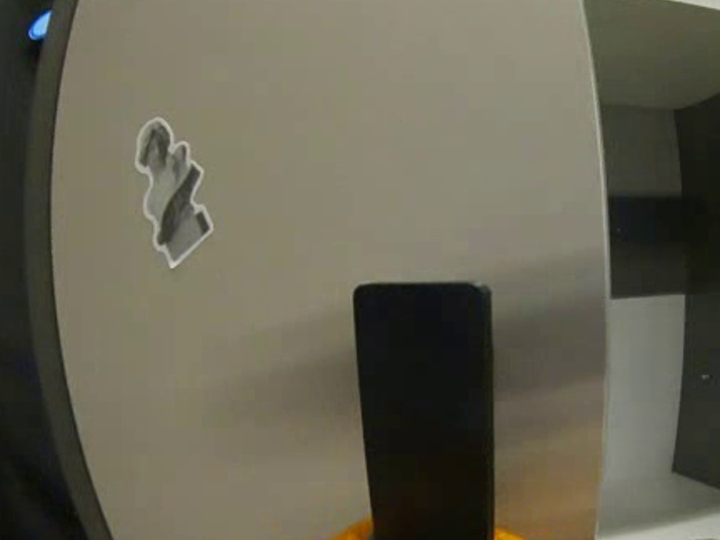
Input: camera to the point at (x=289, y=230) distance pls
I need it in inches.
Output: The camera is 7.3 in from the point at (x=289, y=230).
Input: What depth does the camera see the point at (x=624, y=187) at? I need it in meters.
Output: Roughly 0.481 m from the viewpoint.
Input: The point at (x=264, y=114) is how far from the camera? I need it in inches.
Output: Around 7.3 in.
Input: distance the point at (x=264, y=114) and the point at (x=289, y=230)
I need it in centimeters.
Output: 5.0 cm
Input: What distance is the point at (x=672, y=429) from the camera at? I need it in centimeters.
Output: The depth is 47.3 cm.
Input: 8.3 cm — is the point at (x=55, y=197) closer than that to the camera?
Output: No.
